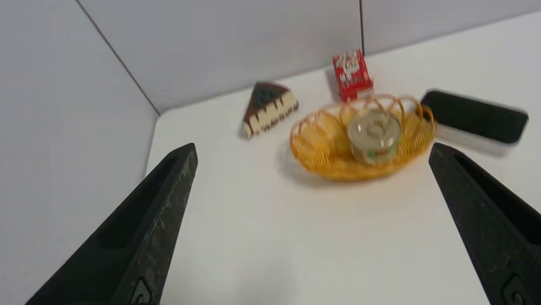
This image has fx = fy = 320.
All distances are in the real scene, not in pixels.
The Euclidean distance from the spot at (514, 168) to the spot at (32, 88) measures 56cm.
The vector from the spot at (320, 253) to the spot at (55, 141) has a length of 33cm.
The distance from the camera to the spot at (260, 257) is 39cm.
